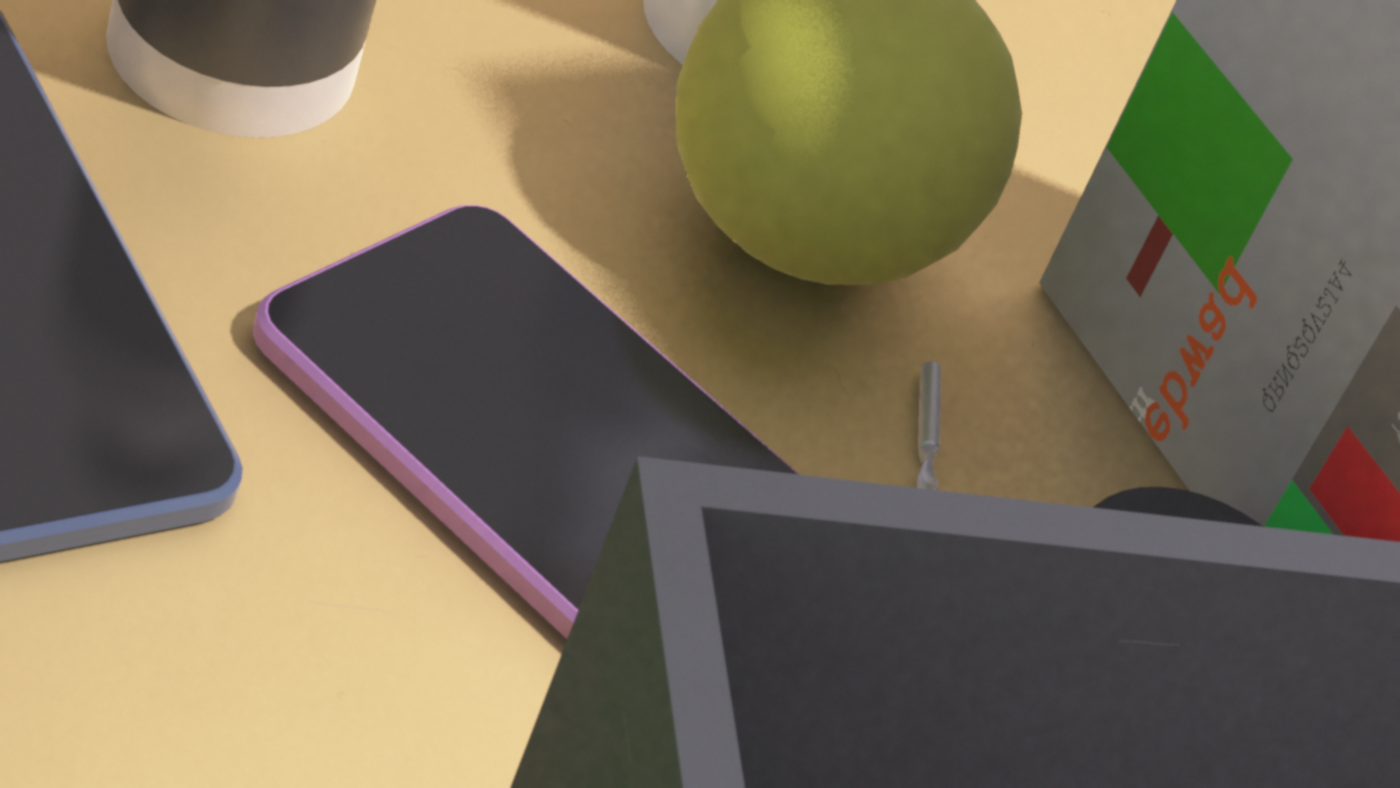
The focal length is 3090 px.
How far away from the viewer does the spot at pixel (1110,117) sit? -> Approx. 31.3 inches.
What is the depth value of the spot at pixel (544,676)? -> Approx. 23.9 inches.
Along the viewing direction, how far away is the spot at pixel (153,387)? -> Approx. 24.5 inches.
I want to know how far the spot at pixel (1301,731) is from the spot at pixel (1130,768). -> Approx. 1.2 inches.
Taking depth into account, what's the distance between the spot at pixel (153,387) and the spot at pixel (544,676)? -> Approx. 3.9 inches.
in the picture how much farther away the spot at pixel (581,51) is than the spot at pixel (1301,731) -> Approx. 8.4 inches.
